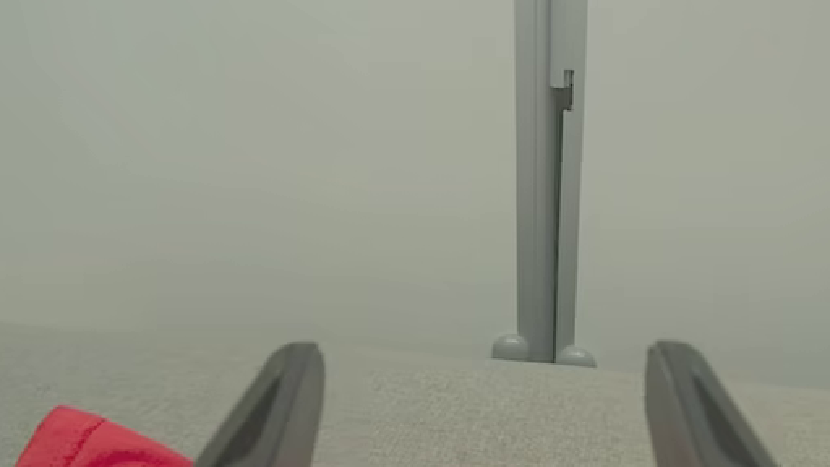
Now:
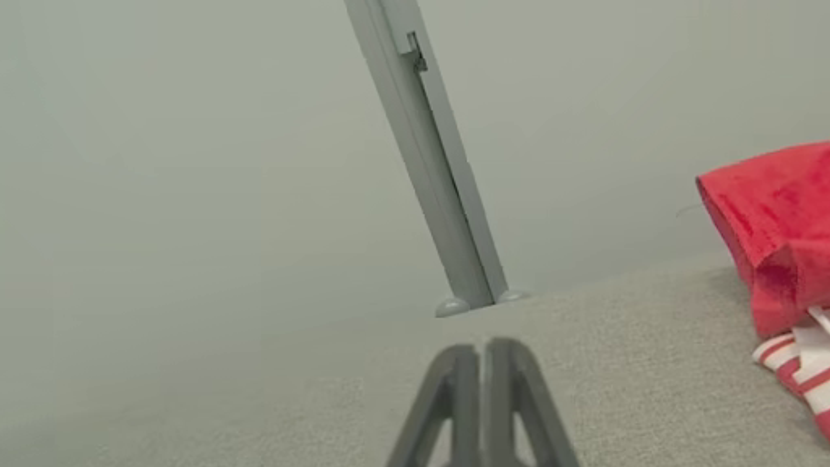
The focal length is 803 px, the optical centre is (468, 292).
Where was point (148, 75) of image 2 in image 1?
[301, 26]
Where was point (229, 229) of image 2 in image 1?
[324, 197]
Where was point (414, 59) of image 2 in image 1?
[563, 95]
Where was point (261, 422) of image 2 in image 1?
[325, 411]
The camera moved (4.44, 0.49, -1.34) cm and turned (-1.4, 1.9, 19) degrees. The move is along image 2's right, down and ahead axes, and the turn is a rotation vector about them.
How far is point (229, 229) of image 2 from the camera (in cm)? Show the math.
Match in image 1: (324, 197)
Lens distortion: small
With the camera's turn undone = (324, 197) rotated by (1.4, -1.9, -19) degrees = (270, 234)
Disparity in x = 270 - 229 = 41 px
Pixels from centre = 270 - 468 = -198 px
Depth = (focal length · move right - pixels from centre · move ahead) / disparity = (803 · 4.44 - (-198) · (-1.34)) / 41 = (3565.32 - 265.32) / 41 = 3300 / 41 = 80.5 cm
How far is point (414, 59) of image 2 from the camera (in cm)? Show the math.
Match in image 1: (563, 95)
Lens distortion: small
With the camera's turn undone = (563, 95) rotated by (1.4, -1.9, -19) degrees = (464, 59)
Disparity in x = 464 - 414 = 50 px
Pixels from centre = 464 - 468 = -4 px
Depth = (focal length · move right - pixels from centre · move ahead) / disparity = (803 · 4.44 - (-4) · (-1.34)) / 50 = (3565.32 - 5.36) / 50 = 3559.96 / 50 = 71.2 cm
